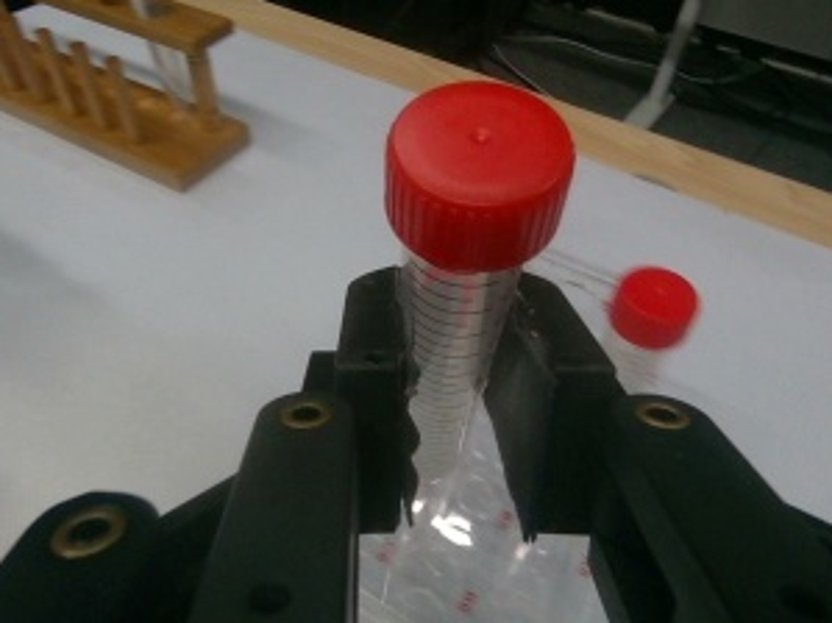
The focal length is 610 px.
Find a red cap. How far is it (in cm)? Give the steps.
Location: (477, 146)
Edge pixels: (481, 82), (481, 271)
Size in pixels = 271 − 82 = 189 px
Real size ≈ 1.9 cm
Depth = focal length × real size / size in pixels = 610 × 1.9 / 189 = 6.1 cm
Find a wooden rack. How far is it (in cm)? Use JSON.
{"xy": [165, 134], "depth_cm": 39.2}
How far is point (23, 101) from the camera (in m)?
0.413
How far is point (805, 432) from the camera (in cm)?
27.5
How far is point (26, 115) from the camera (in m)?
0.413
